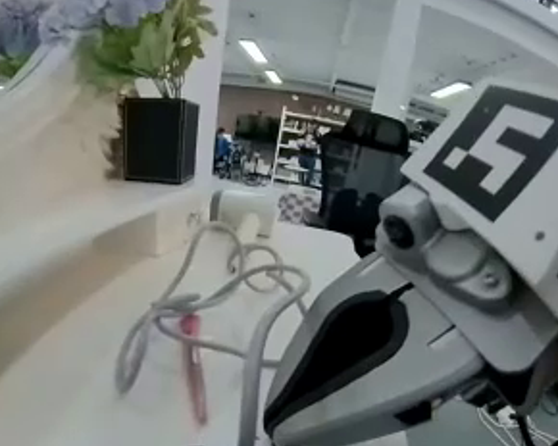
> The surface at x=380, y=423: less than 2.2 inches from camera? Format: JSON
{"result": false}
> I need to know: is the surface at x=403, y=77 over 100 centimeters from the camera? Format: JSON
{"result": true}
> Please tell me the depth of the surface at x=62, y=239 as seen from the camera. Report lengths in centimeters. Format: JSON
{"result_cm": 20.0}
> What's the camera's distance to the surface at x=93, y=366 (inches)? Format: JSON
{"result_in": 7.4}
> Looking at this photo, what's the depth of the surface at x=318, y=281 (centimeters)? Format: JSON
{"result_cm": 42.0}
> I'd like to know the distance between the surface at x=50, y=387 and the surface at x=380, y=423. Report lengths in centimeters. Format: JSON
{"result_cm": 22.9}
